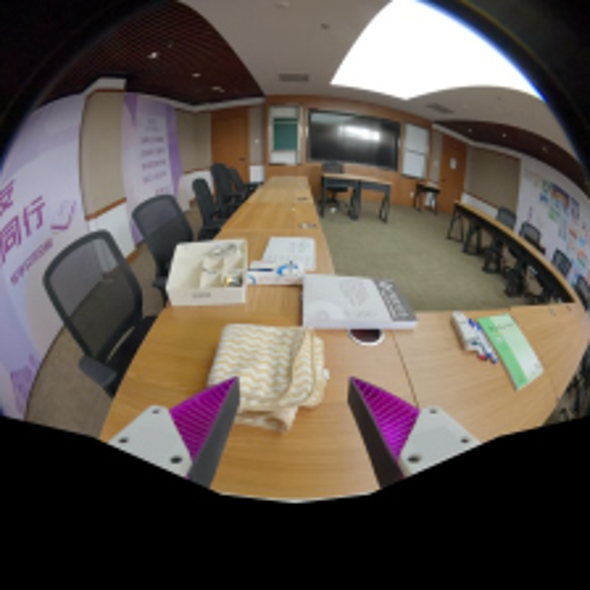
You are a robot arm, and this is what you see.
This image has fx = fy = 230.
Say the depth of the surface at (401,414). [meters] 0.093
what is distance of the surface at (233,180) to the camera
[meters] 2.713
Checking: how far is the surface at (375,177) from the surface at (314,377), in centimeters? 581.8
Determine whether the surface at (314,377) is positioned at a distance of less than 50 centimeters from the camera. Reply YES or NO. YES
